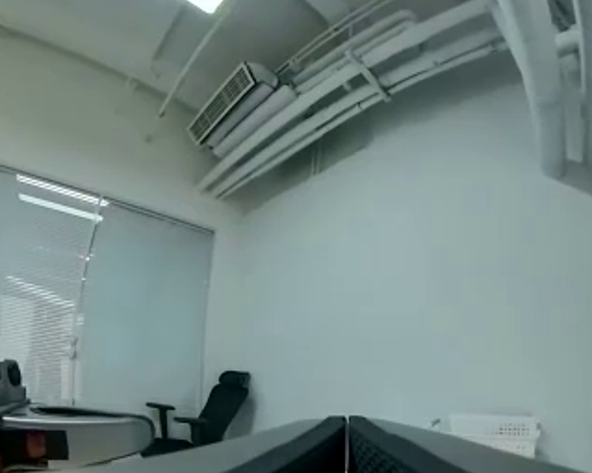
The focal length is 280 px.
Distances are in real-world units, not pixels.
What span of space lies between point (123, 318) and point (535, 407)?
8.967 ft

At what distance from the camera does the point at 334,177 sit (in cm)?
214.4

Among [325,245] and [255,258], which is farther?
[255,258]

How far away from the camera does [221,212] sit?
2.918 metres

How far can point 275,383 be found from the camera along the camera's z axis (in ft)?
6.424

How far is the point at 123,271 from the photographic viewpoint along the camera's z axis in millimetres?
2204

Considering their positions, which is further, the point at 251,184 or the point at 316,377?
the point at 251,184

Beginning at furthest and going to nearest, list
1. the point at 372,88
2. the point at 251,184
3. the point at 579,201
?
the point at 251,184 > the point at 372,88 > the point at 579,201

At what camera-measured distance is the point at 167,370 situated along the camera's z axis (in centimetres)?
218.8

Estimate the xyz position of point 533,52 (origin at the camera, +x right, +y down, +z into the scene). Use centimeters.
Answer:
(62.8, -54.8, 56.0)

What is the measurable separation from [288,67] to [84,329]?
245.4 centimetres

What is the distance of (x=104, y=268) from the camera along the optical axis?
2118 mm

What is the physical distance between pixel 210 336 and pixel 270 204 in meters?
1.349

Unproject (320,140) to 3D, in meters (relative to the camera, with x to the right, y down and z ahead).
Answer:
(0.197, -0.851, 2.447)

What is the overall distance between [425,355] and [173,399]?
210.9 centimetres

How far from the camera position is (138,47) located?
2.106 meters

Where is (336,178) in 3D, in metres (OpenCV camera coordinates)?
(0.301, -0.440, 2.116)

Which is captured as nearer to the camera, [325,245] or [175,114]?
[325,245]

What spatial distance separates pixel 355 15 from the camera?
1550mm

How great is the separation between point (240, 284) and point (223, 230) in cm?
57.9

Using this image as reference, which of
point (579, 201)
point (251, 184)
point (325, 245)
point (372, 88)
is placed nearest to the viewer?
point (579, 201)

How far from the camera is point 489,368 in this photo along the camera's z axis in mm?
965

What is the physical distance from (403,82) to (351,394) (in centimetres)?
188.0
